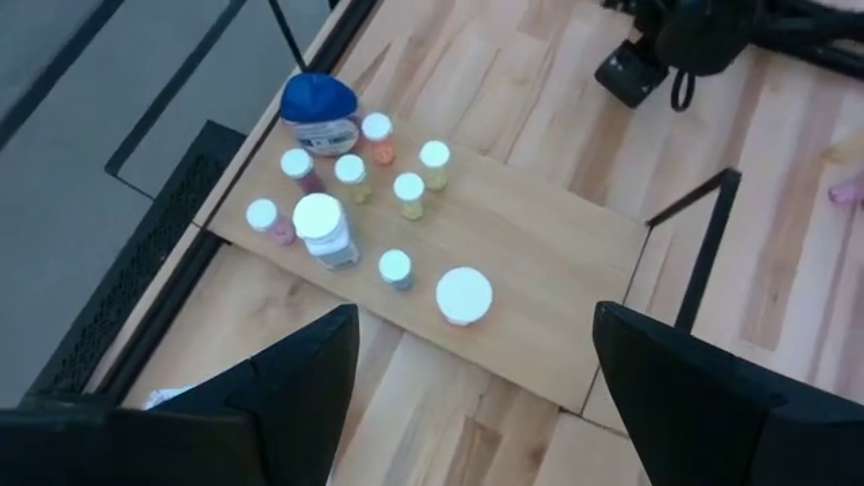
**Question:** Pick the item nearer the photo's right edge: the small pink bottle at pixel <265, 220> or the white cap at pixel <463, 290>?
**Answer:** the white cap

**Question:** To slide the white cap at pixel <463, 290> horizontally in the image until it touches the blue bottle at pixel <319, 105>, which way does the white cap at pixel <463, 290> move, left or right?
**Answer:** left

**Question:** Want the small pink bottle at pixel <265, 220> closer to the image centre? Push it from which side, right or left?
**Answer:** left

